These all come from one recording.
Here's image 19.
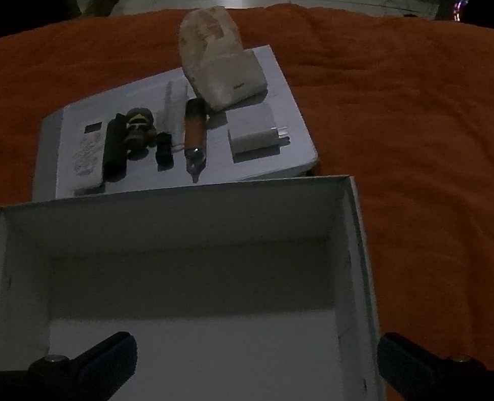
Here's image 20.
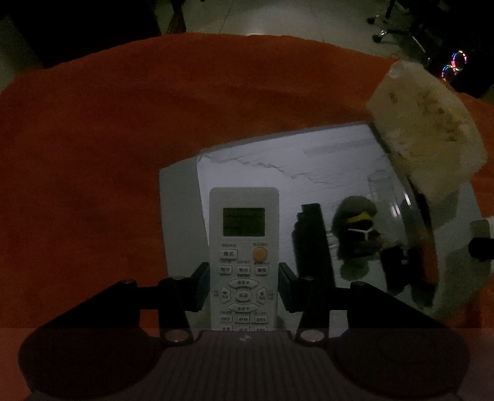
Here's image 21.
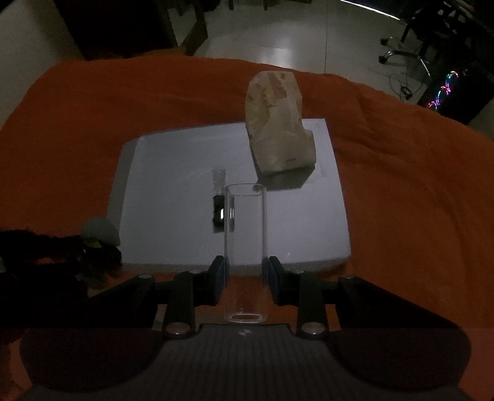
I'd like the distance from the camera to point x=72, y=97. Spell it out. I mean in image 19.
Five hundred ninety-five millimetres
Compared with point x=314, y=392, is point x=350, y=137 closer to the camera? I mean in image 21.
No
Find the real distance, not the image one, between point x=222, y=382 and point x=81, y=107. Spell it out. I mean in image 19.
Four hundred sixty-two millimetres
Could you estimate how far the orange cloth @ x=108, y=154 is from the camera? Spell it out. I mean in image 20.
Two hundred fifty-five millimetres
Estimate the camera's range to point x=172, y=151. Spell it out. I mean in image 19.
Four hundred seventy-four millimetres
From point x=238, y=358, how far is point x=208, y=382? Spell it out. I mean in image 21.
Ten millimetres
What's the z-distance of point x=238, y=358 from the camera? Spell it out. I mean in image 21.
Forty-eight millimetres
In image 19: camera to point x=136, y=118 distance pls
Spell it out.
Four hundred eighty-five millimetres
